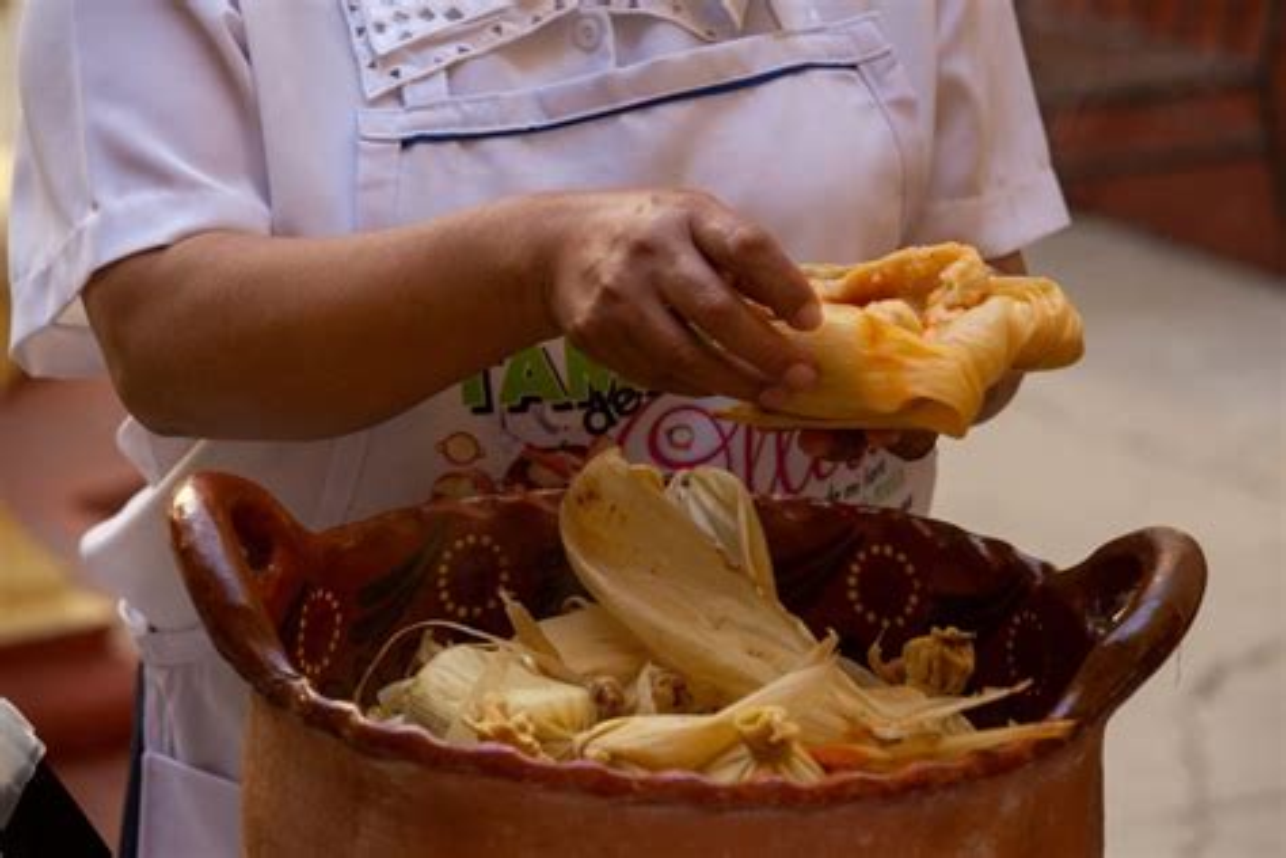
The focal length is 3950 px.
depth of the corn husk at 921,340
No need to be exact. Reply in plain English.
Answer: The corn husk at 921,340 is at a depth of 1.8 m.
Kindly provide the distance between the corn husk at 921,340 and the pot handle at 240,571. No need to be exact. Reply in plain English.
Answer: Taking depth into account, the corn husk at 921,340 and the pot handle at 240,571 are 0.3 m apart.
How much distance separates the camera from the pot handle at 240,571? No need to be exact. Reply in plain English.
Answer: Measured from the camera, the pot handle at 240,571 is 1.7 m away.
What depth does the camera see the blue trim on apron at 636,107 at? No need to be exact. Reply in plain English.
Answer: In this image, the depth of the blue trim on apron at 636,107 is roughly 2.0 m.
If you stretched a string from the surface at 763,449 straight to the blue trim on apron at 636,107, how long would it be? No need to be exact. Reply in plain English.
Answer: A straight line from the surface at 763,449 to the blue trim on apron at 636,107 would be 0.2 m long.
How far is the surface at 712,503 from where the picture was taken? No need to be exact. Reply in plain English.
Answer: The estimated depth of the surface at 712,503 from the camera is 1.9 m.
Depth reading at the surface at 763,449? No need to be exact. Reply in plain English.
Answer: The image puts the surface at 763,449 at a depth of 2.0 m.
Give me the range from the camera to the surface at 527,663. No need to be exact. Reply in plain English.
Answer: Relative to the camera, the surface at 527,663 sits at a depth of 1.8 m.
